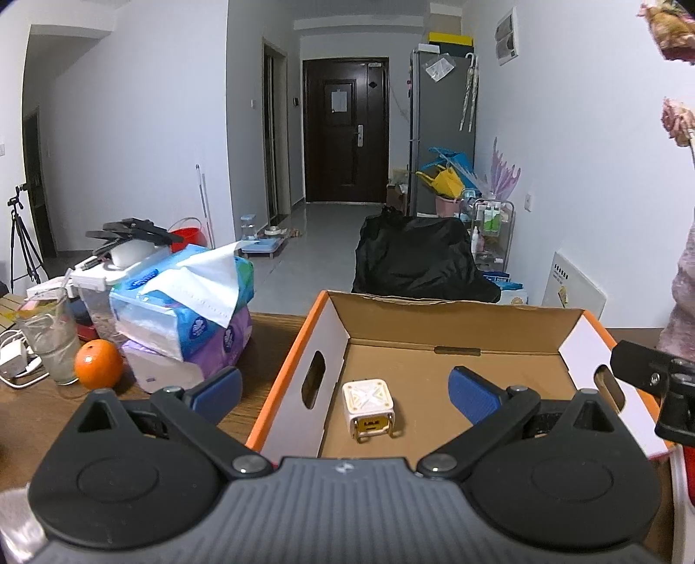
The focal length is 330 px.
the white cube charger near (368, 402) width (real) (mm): 42
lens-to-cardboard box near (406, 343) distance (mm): 382
